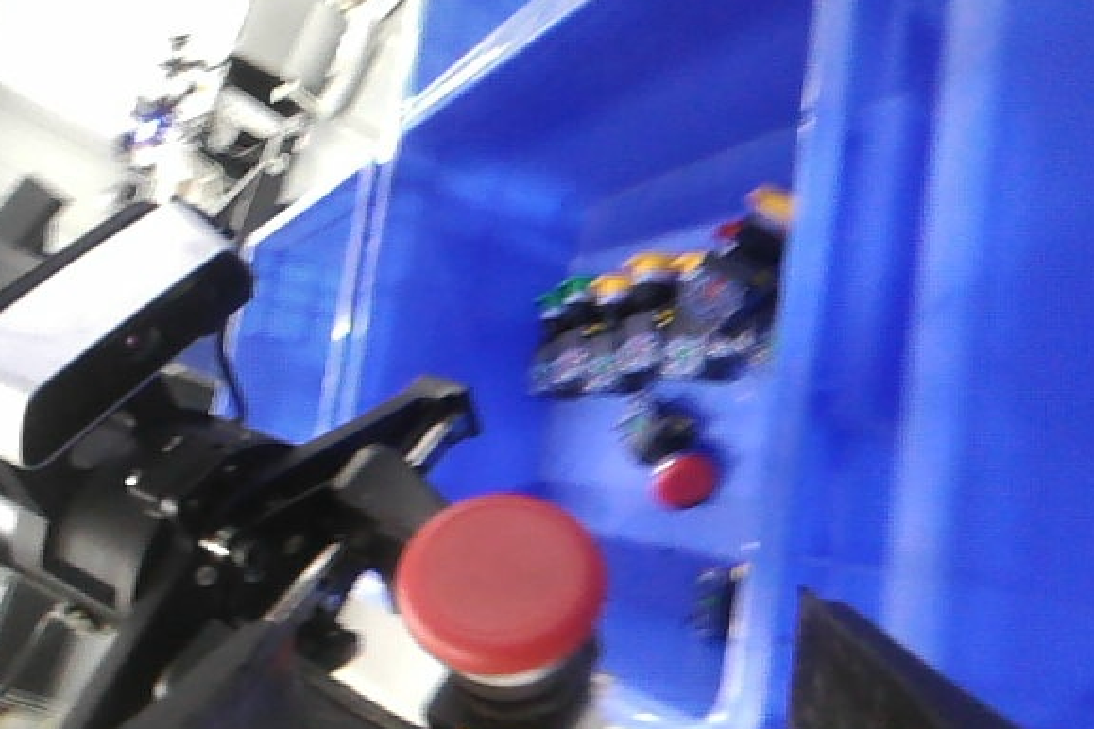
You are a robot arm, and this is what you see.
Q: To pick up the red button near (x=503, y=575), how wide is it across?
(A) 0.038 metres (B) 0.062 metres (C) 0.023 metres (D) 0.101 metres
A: (A) 0.038 metres
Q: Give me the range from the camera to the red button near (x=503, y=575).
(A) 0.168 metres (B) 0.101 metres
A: (A) 0.168 metres
